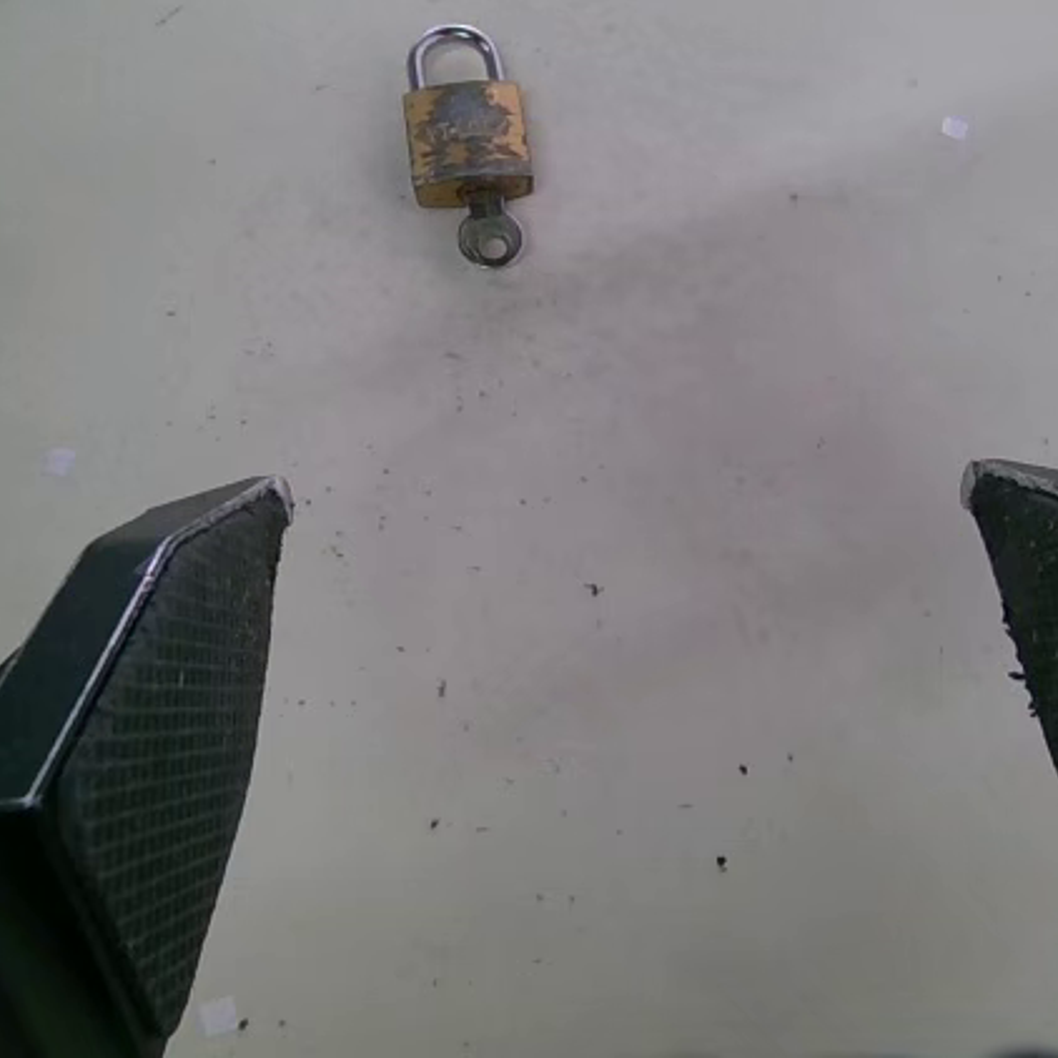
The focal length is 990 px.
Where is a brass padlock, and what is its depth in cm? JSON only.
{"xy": [465, 129], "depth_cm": 20.1}
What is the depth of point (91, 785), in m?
0.06
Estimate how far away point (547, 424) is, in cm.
18.8
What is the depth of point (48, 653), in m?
0.07
